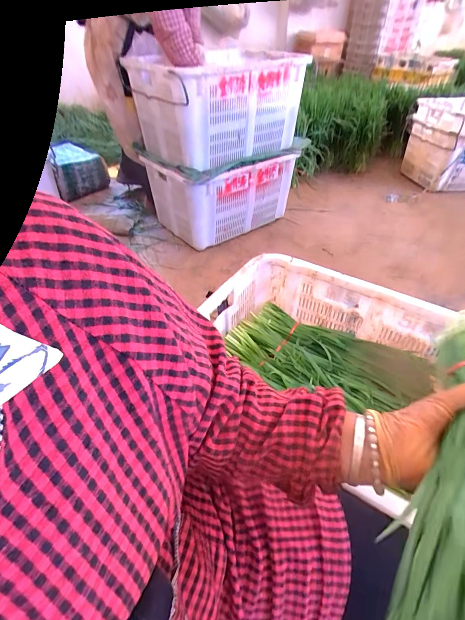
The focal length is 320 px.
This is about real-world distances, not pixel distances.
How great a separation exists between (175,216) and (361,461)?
1494 mm

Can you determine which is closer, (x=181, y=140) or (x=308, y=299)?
(x=308, y=299)

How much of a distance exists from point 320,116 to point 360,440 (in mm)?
2273

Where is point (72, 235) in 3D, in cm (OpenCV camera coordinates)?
(-9.7, -4.5, 19.4)

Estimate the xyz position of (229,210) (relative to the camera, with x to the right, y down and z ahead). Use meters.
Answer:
(-0.014, -0.488, 1.572)

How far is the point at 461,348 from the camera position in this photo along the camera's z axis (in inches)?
16.45

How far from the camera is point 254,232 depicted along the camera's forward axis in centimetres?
173.2

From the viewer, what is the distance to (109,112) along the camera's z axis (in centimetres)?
148.0

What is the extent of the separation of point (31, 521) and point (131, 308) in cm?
12.4

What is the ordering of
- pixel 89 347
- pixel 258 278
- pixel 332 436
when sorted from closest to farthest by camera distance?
pixel 89 347, pixel 332 436, pixel 258 278

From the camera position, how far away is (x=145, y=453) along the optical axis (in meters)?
0.212

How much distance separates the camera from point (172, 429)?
24.6 cm

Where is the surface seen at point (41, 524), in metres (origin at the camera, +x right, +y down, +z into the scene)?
(-0.098, 0.110, 0.164)

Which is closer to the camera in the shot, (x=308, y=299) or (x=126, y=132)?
(x=308, y=299)

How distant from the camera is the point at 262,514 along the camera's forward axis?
0.401 m

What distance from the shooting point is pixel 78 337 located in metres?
0.188

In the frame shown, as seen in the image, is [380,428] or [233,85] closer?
[380,428]

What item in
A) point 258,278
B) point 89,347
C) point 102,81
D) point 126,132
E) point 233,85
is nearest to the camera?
point 89,347

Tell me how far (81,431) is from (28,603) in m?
0.084

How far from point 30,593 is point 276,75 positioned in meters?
1.645

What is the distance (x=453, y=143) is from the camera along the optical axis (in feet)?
6.049

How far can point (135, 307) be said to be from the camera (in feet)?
0.702

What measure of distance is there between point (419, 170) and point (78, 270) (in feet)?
8.489
